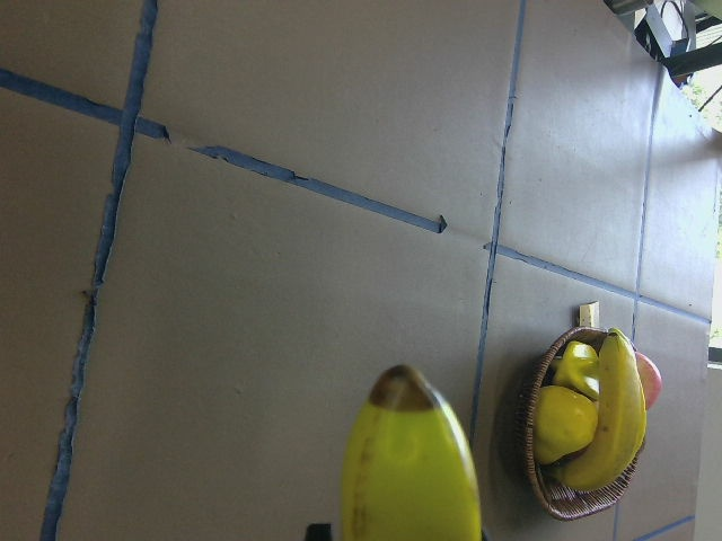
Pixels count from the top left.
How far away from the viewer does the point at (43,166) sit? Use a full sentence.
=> The point at (43,166) is at a depth of 29.6 centimeters.
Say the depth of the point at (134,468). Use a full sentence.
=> The camera is separated from the point at (134,468) by 33.2 centimeters.
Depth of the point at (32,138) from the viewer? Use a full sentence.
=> The depth of the point at (32,138) is 29.2 centimeters.
